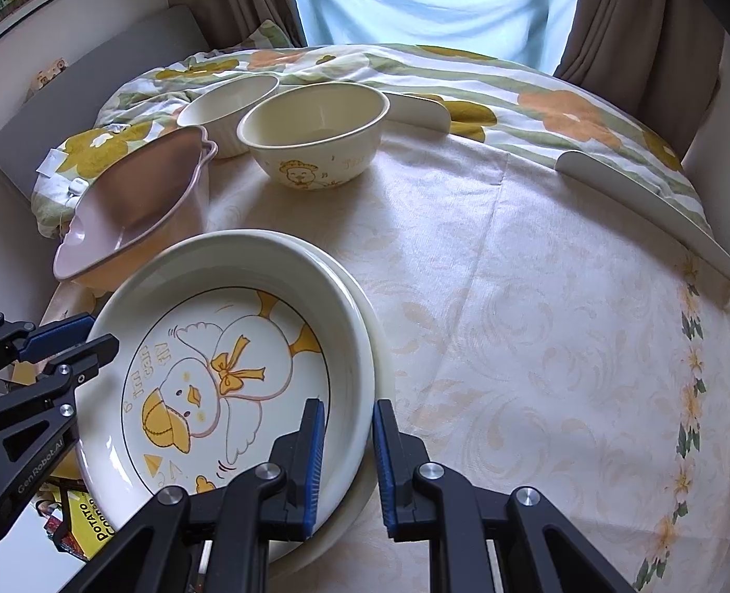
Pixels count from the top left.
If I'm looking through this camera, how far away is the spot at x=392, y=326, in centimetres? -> Somewhere near 17.7 cm.
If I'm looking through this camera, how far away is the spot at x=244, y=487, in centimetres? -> Somewhere near 6.3 cm.
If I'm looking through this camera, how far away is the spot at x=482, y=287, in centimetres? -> Somewhere near 18.8 cm.
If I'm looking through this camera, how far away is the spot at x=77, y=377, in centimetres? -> Somewhere near 10.8 cm.
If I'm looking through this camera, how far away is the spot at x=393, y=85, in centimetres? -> Somewhere near 69.7 cm.
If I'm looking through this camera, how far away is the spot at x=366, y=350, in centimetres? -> Somewhere near 13.0 cm.
